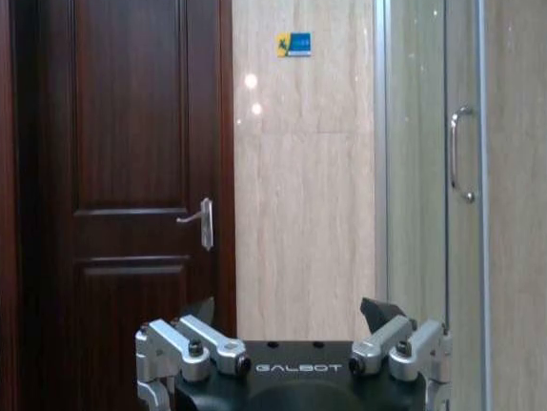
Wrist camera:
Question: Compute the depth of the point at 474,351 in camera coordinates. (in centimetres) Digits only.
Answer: 64.6

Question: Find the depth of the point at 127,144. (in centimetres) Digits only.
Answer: 116.8

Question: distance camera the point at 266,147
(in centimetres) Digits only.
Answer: 108.4

